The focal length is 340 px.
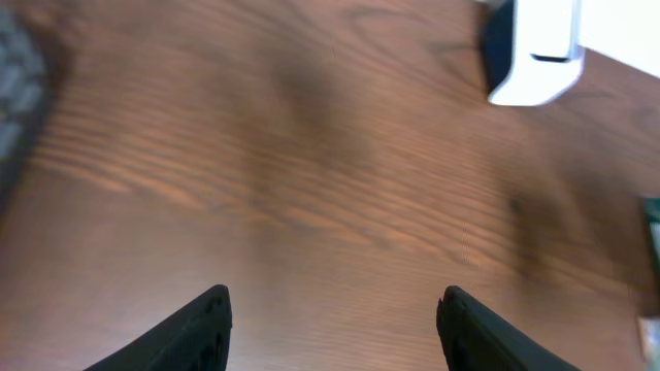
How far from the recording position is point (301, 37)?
1.183 feet

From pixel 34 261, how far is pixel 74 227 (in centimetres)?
3.5

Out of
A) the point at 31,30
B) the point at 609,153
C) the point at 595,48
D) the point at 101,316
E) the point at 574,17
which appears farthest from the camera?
the point at 595,48

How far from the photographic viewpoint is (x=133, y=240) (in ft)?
0.898

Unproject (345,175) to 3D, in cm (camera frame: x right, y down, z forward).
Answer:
(1.3, -1.0, 33.8)

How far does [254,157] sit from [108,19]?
18.6 centimetres

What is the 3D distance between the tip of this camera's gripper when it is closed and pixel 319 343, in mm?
227

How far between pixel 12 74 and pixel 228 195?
0.533 feet

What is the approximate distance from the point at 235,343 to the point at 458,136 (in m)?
0.315

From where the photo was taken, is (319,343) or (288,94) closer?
(319,343)

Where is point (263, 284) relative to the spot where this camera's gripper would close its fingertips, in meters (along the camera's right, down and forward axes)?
(-0.060, 0.053, 0.199)

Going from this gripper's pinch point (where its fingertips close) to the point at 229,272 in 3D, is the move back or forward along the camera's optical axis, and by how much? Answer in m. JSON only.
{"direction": "forward", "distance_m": 0.193}

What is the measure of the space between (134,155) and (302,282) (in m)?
0.185

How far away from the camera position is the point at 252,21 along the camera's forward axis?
34.9 centimetres

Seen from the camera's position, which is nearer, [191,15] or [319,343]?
[319,343]

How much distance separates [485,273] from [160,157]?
1.124 feet

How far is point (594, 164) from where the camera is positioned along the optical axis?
1.445 feet

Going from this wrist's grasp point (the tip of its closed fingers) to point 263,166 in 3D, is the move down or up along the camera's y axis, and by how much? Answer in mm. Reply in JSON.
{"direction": "up", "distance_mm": 52}

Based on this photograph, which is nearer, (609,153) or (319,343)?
(319,343)

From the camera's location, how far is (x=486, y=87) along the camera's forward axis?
1.368 ft

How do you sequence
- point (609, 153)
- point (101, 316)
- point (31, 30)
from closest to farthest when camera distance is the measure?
point (101, 316)
point (31, 30)
point (609, 153)

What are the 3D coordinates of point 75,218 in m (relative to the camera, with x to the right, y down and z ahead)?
(-0.206, 0.026, 0.266)

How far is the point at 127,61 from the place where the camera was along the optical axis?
0.305 metres

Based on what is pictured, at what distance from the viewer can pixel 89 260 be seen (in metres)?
0.262

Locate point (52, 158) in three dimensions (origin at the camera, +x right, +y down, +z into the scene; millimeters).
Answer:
(-230, -23, 271)

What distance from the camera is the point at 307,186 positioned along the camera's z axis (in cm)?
32.5

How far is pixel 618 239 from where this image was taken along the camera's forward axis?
1.382ft
